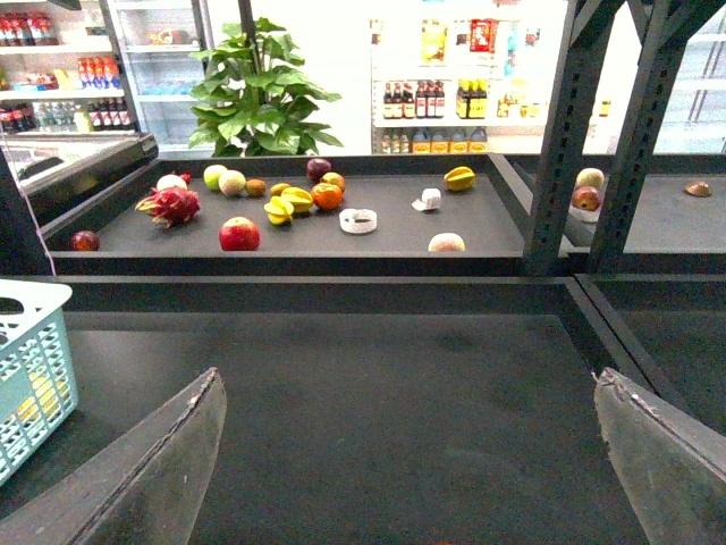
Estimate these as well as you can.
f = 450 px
Prompt: Tell me which of the spot at (423,477) and the spot at (276,200) sits nearer to the lens. Answer in JSON.
Response: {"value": "spot at (423,477)"}

Prompt: Straight-line distance, the spot at (423,477) to the spot at (276,200) (cm)? Answer in JSON.
Response: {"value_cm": 87.7}

Prompt: Which one is farther, camera-wise: the spot at (657,463) or the spot at (607,355)? Answer in JSON.
Response: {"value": "spot at (607,355)"}

Prompt: Work out how far the spot at (62,182) is from the camera's viewpoint. In cm, please. Answer in JSON.
Response: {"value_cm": 115.9}

Prompt: distance from camera to the spot at (513,493) (cm)? Answer in JSON.
Response: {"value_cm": 53.6}

Prompt: From this vantage point, how far off is the spot at (347,489) (cm)? Answer in JSON.
Response: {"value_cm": 54.4}

